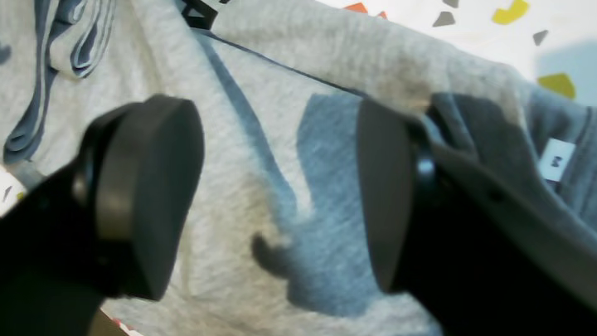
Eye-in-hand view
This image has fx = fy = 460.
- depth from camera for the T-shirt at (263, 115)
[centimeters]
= 20
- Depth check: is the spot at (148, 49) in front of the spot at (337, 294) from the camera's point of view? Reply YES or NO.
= NO.
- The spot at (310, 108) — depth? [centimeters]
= 19
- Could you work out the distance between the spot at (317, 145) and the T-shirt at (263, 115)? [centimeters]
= 3
